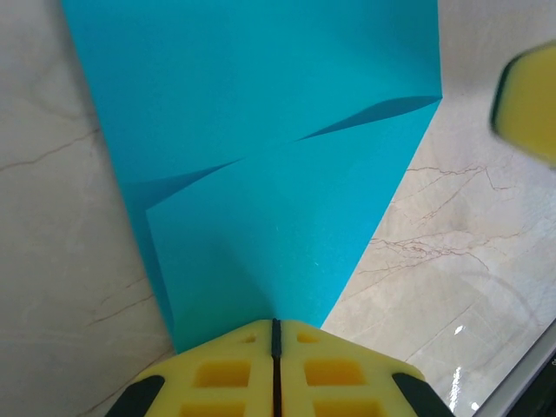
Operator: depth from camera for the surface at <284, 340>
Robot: 76 mm.
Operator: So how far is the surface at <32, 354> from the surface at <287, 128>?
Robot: 68 mm.
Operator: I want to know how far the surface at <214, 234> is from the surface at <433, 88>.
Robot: 82 mm.
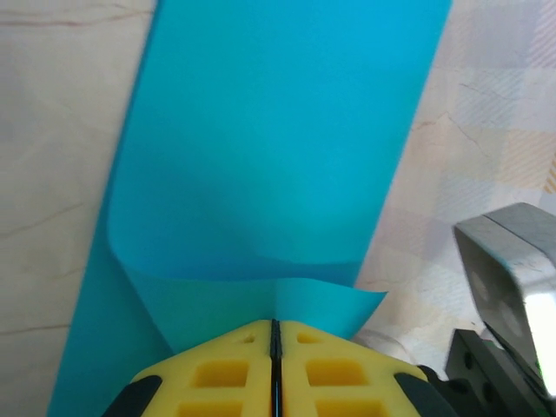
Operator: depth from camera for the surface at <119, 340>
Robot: 68 mm.
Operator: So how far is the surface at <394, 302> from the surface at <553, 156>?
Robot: 430 mm.
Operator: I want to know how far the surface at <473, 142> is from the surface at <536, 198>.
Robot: 323 mm.
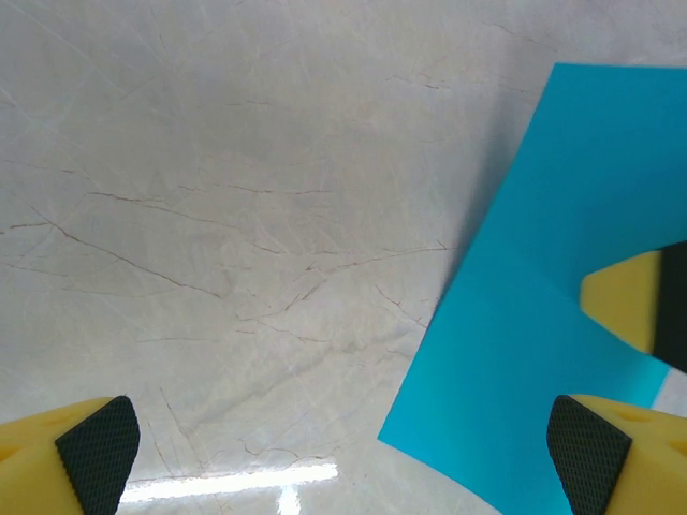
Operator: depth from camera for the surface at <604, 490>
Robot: 74 mm.
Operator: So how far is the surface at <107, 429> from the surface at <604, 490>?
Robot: 94 mm.
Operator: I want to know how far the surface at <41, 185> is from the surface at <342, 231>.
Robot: 110 mm.
